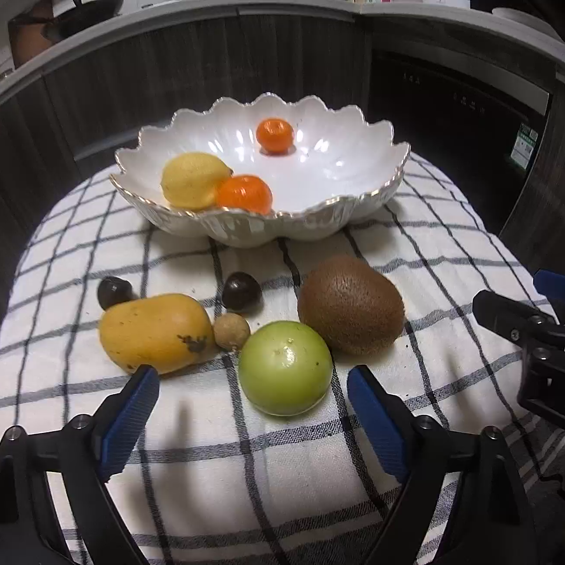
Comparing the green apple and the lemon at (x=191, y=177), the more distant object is the lemon.
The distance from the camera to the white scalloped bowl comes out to 27 cm.
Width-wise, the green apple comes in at 4 cm.
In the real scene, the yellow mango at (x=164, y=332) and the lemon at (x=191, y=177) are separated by 14 cm, point to point.
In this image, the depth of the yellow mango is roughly 14 cm.
